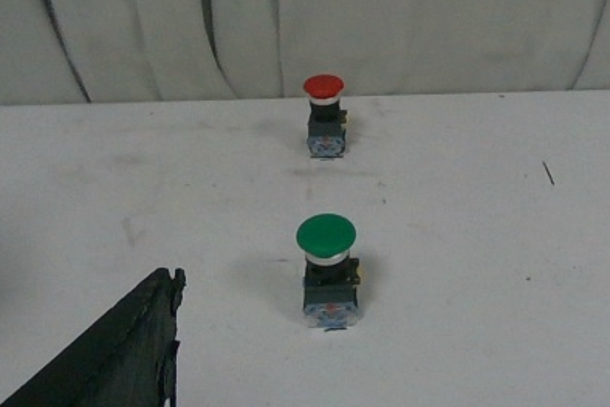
The span of the green button @ (325,234) from edge to edge is 1.5 in.
Between the green button @ (325,234) and the red button @ (325,85), the greater distance from the camera belongs to the red button.
